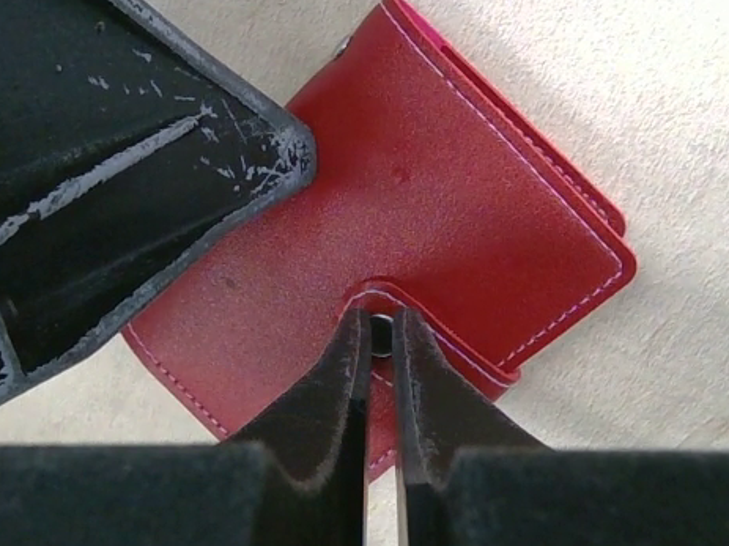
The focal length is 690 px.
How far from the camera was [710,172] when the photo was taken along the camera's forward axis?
0.142m

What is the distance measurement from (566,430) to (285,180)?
0.092 metres

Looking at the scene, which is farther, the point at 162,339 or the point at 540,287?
the point at 162,339

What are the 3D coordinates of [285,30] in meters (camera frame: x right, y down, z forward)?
(-0.018, -0.056, 0.157)

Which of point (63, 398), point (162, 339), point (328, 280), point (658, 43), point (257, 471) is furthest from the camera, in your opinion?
point (63, 398)

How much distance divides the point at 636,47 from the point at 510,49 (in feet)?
0.085

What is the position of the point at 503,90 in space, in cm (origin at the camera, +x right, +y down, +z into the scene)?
(3.0, -4.0, 14.8)

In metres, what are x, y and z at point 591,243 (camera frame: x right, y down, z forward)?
(0.047, -0.006, 0.139)

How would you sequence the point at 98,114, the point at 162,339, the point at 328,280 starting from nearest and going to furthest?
the point at 98,114
the point at 328,280
the point at 162,339

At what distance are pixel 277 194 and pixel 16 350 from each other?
0.060 m

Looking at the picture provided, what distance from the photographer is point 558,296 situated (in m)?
0.144

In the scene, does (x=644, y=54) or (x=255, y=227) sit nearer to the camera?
(x=644, y=54)

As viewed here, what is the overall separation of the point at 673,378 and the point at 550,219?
0.172 ft

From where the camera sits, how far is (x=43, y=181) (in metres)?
0.102

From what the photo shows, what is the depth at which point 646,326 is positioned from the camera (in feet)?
0.511

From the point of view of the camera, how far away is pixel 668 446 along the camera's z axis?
0.163m

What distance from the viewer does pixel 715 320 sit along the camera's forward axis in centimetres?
15.1

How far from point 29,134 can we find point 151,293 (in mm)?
33

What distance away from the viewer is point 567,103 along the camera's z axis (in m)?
0.146

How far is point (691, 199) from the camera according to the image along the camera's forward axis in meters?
0.145

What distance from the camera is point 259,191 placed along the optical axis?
0.138m

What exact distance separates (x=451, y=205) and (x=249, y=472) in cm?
11.6

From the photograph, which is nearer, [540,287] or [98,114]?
[98,114]
